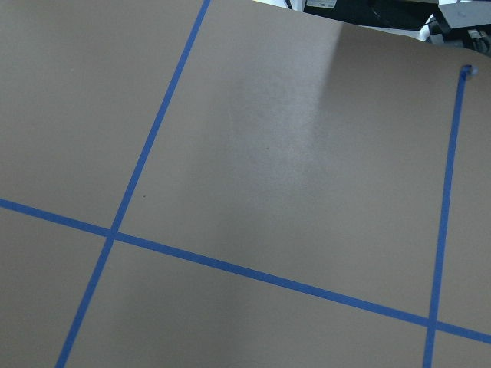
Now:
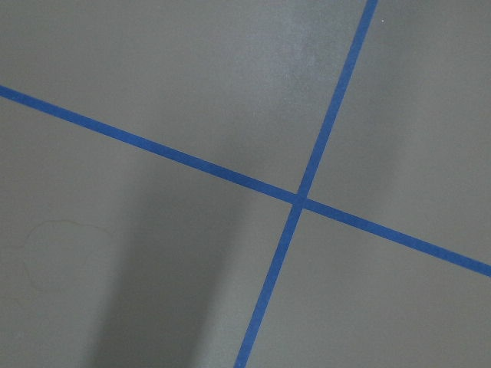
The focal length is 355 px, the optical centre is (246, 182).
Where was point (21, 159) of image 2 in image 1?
[203, 309]
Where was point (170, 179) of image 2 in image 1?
[327, 315]
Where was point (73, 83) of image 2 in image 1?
[238, 243]
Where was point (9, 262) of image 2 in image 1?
out of view
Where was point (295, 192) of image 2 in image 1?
[427, 316]
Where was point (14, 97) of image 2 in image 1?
[192, 258]
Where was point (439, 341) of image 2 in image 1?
out of view
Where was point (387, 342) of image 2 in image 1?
out of view
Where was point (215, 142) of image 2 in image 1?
[356, 281]
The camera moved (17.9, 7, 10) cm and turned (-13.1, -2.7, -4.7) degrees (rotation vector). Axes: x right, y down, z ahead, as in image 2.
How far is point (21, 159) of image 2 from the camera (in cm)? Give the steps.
Same point in image 1: (203, 309)
Lens distortion: small
With the camera's turn undone = (203, 309) rotated by (13.1, 2.7, 4.7) degrees = (215, 220)
Parallax in x = 215 - 21 = 194 px
Pixels from centre = 215 - 246 = -31 px
Depth = (focal length * move right - pixels from centre * move ahead) / parallax = (355 * 17.9 - (-31) * 10) / 194 = (6354.5 - (-310)) / 194 = 6664.5 / 194 = 34.4 cm
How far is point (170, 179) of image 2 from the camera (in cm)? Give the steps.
Same point in image 1: (327, 315)
Lens distortion: small
With the camera's turn undone = (327, 315) rotated by (13.1, 2.7, 4.7) degrees = (332, 236)
Parallax in x = 332 - 170 = 162 px
Pixels from centre = 332 - 246 = 86 px
Depth = (focal length * move right - pixels from centre * move ahead) / parallax = (355 * 17.9 - 86 * 10) / 162 = (6354.5 - 860) / 162 = 5494.5 / 162 = 33.9 cm
